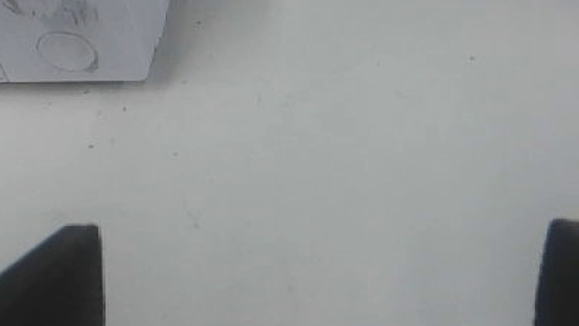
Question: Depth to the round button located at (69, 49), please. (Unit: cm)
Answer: The estimated depth of the round button located at (69, 49) from the camera is 46.2 centimetres.

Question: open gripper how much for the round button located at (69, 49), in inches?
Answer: Width-wise, the round button located at (69, 49) comes in at 1.4 inches.

